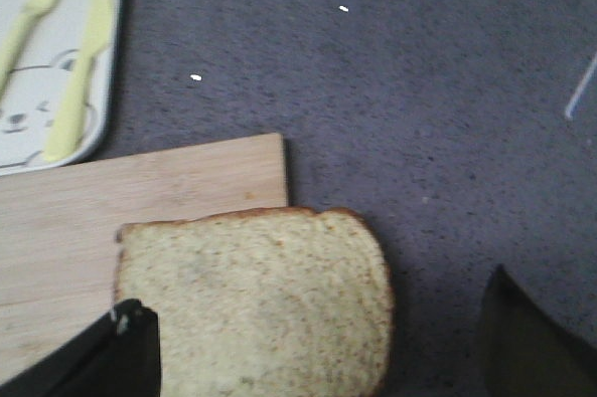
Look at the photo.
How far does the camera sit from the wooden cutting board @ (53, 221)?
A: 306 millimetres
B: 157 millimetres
A
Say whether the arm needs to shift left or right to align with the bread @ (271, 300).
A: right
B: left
B
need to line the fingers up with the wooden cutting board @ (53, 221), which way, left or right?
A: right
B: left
B
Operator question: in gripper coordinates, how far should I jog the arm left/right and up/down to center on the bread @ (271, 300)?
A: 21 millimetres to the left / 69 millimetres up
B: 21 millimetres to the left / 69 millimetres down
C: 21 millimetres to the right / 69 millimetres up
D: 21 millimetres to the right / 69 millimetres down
B
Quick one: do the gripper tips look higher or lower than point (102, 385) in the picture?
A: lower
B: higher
B
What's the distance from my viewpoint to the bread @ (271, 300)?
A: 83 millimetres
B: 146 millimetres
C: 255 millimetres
C
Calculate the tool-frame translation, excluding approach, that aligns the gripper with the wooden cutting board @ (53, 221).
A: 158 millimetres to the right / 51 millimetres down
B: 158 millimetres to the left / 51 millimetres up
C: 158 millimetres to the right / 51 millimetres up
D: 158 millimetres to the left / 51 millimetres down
D
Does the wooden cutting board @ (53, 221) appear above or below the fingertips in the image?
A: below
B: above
B
